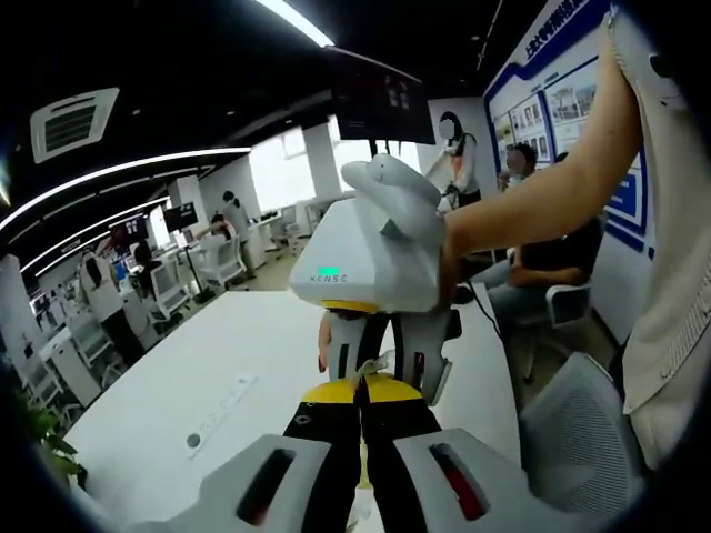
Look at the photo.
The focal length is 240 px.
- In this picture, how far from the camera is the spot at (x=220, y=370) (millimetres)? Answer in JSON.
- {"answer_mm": 535}
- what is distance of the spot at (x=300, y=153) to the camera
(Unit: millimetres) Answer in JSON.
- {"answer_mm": 4682}
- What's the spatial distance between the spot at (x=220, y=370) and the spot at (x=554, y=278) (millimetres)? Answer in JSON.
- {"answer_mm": 1326}
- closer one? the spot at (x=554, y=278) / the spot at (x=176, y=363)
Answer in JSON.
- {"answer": "spot at (x=176, y=363)"}
